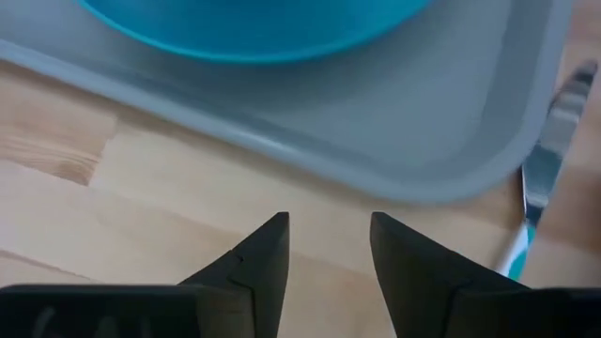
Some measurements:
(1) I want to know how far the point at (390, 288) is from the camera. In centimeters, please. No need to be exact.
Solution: 9 cm
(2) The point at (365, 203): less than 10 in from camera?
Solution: Yes
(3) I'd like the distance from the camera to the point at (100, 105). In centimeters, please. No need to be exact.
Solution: 18 cm
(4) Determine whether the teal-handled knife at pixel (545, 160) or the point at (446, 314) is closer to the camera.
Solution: The point at (446, 314)
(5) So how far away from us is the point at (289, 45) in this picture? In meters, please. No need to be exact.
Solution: 0.17 m
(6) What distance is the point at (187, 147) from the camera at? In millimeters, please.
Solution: 172 mm
